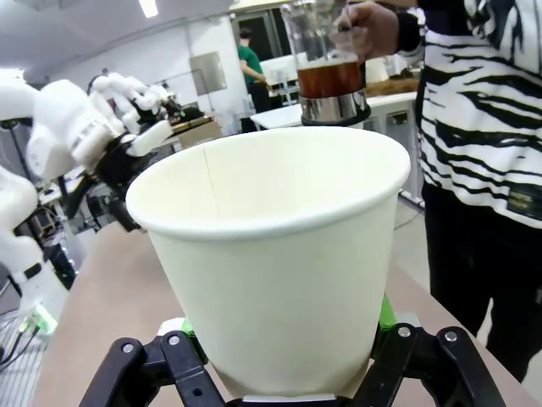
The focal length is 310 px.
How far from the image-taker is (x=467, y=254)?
41.7 centimetres

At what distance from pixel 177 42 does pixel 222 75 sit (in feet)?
3.936

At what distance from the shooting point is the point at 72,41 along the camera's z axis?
383.4 centimetres

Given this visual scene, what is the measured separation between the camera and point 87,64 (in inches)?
200.00

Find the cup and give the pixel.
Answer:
[276, 253]

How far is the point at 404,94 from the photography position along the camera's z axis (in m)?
1.692

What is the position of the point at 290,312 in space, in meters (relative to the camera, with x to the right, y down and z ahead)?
(0.004, 0.024, 0.070)

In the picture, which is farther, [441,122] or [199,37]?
[199,37]

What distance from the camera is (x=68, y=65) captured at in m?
4.928

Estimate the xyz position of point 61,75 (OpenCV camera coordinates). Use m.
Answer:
(-4.389, -2.819, 4.937)

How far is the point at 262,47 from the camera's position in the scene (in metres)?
5.837

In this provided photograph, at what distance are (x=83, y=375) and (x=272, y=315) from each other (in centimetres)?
44.5

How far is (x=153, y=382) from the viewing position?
0.305ft

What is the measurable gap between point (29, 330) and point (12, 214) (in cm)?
31.0

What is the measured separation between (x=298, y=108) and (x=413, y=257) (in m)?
1.151

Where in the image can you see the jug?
(332, 72)

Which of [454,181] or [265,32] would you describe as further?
[265,32]

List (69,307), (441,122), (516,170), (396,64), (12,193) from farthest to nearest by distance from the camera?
(396,64) > (12,193) > (69,307) > (441,122) > (516,170)

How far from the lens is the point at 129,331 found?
1.371 feet
